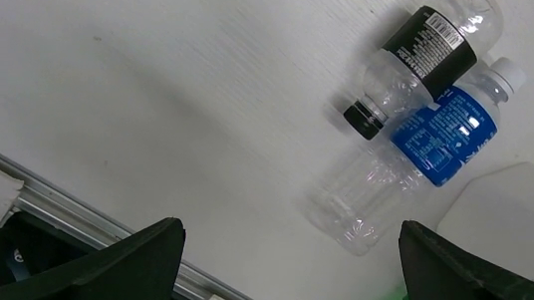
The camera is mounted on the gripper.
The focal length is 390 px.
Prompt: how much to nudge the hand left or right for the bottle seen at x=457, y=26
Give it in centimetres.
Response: 11.7 cm to the right

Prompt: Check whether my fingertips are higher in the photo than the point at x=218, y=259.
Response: yes

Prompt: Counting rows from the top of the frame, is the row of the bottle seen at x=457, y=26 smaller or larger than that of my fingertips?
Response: smaller

